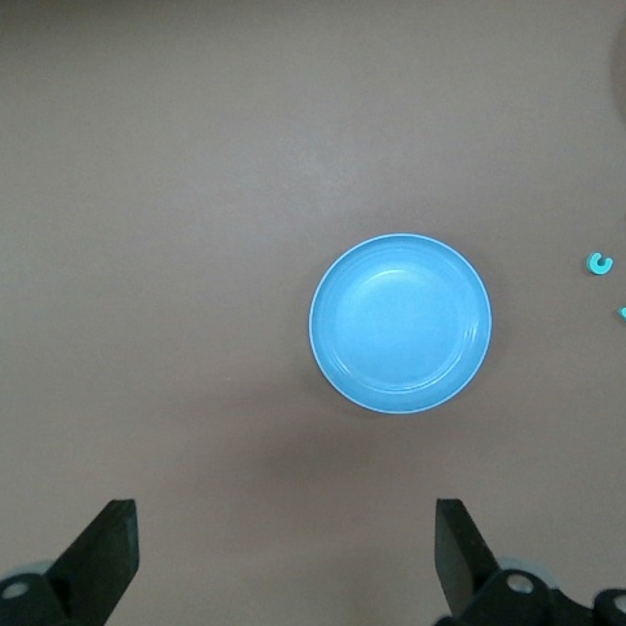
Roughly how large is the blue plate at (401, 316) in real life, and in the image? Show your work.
Actual span ≈ 19.7 cm
Edge pixels: (309, 323), (491, 323)
Span in pixels = 491 − 309 = 182 px
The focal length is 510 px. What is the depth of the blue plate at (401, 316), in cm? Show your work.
Depth = focal length × actual span ÷ span in pixels = 510 × 19.7 ÷ 182 = 55.2 cm
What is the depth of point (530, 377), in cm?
57.7
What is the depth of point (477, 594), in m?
0.107
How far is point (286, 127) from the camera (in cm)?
54.8
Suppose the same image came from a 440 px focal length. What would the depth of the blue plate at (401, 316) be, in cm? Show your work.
Depth = focal length × actual span ÷ span in pixels = 440 × 19.7 ÷ 182 = 47.6 cm
